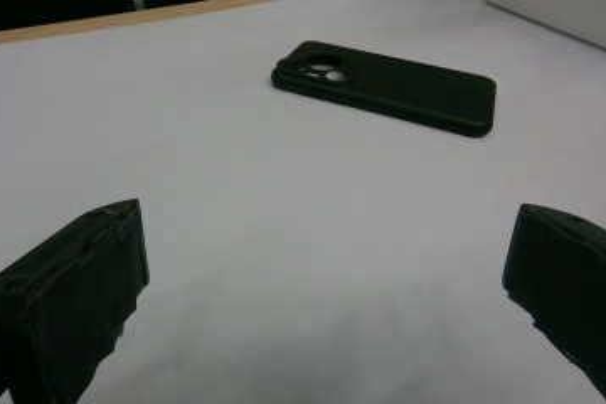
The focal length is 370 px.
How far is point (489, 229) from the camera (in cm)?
19.2
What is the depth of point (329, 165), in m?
0.224
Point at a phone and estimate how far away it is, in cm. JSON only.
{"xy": [389, 83], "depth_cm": 27.6}
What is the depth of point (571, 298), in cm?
7.2
